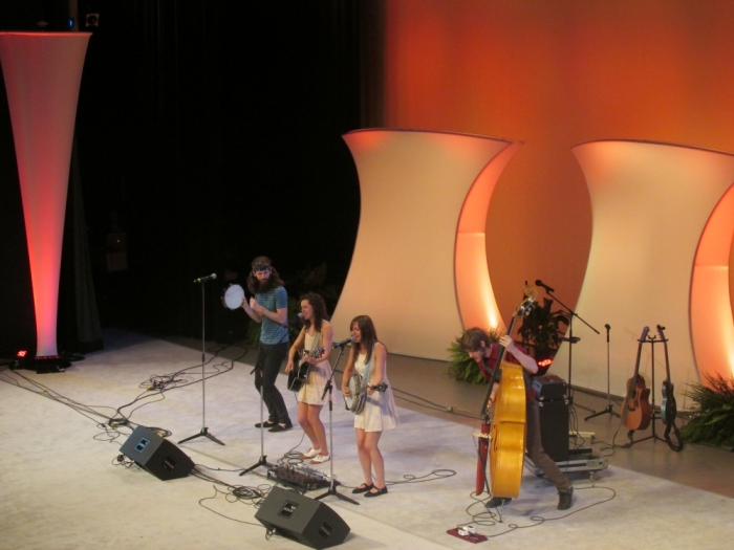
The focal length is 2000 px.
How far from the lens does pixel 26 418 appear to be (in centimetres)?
1854

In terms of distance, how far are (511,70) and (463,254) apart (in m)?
2.94

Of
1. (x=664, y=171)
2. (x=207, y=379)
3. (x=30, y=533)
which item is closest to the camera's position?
(x=30, y=533)

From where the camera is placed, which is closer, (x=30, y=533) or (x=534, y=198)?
(x=30, y=533)

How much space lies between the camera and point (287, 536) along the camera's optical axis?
1268cm

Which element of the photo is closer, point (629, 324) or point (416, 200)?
point (629, 324)

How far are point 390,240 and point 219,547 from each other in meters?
11.5

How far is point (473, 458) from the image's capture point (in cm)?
1591

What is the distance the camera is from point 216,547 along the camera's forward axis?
12.4 metres

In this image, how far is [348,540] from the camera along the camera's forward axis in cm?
1259

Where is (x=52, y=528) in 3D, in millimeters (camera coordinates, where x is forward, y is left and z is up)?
(13182, 2075, -1677)

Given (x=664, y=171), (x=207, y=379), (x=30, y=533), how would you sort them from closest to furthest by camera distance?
(x=30, y=533), (x=664, y=171), (x=207, y=379)

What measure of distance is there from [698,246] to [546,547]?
6542 millimetres

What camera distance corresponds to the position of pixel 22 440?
1713 cm

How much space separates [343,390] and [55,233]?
857 centimetres

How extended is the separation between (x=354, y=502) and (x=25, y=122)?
873cm

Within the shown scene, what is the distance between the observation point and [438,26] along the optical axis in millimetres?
26223

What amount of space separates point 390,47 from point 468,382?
7.51m

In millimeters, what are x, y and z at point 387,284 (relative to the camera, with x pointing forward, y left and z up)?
(23791, -244, -113)

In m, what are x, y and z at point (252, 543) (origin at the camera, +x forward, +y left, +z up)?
(12.58, 0.72, -1.69)

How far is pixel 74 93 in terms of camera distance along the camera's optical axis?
21.5 meters

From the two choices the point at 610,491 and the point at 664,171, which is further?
the point at 664,171

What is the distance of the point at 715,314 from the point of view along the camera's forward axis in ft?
60.9
